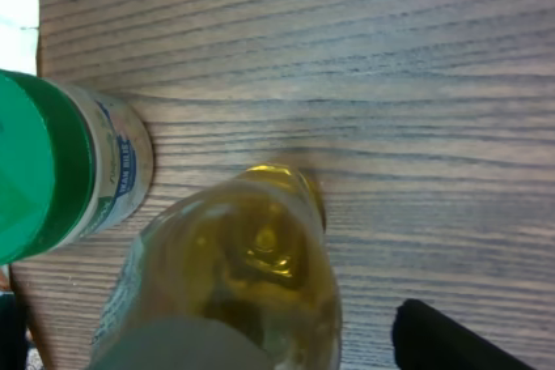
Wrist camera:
(1) my fingertips and the bottle at (227, 264): how far apart? Answer in inches.
Solution: 1.2 inches.
(2) In the image seen by the wrist camera, must the arm shift upward or downward to aim at the green-lidded jar?
Solution: Up.
(3) How far must I translate sideways so my jaws align with the green-lidded jar? Answer in inches.
Solution: Left: 2.4 inches.
